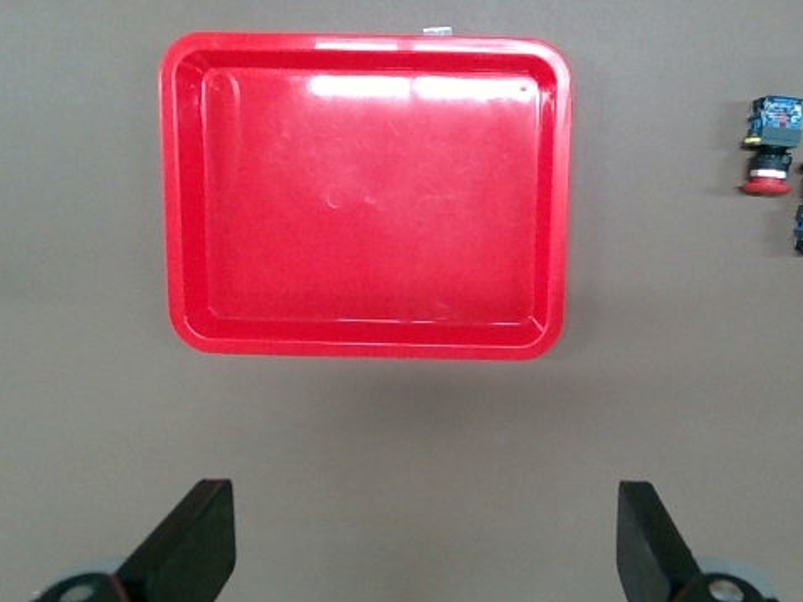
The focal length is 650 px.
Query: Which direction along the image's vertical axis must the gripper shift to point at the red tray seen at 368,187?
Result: up
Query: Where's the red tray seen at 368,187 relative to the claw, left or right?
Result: left
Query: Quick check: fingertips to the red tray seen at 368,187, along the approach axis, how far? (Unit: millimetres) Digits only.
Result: 415
